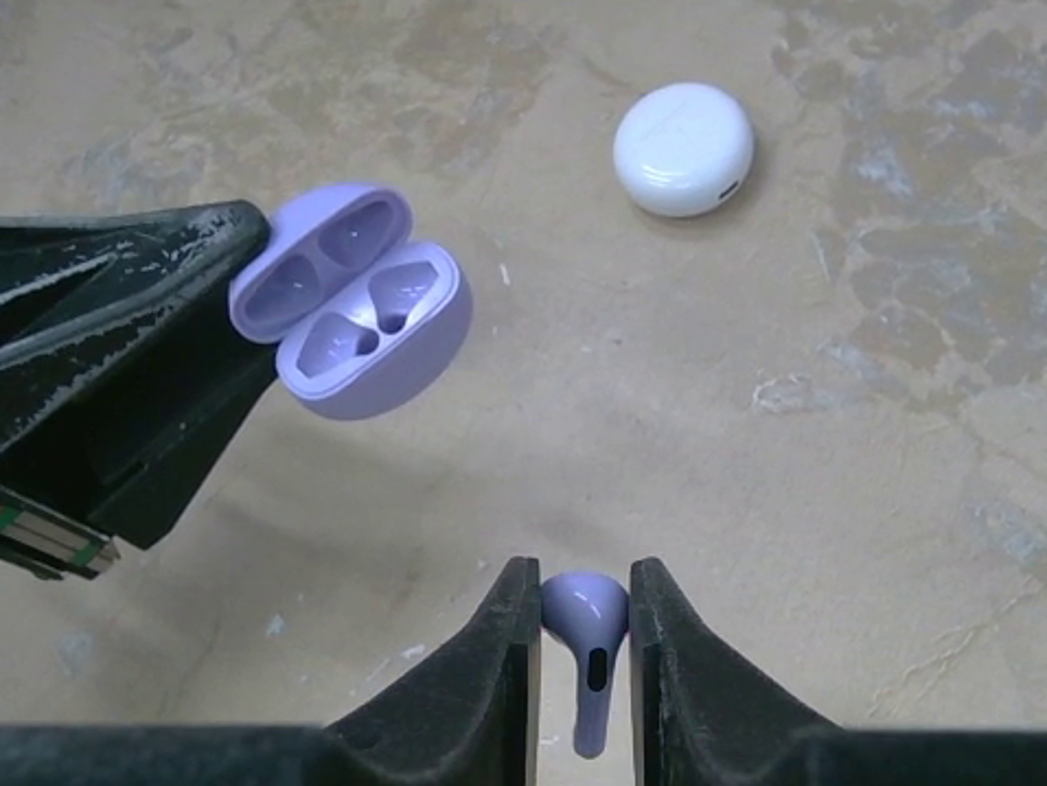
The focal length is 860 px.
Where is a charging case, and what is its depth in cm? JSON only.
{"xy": [364, 309], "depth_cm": 20.0}
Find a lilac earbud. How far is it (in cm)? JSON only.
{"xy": [583, 605], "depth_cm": 14.7}
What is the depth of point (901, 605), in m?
0.26
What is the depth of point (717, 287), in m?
0.30
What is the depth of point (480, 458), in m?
0.30
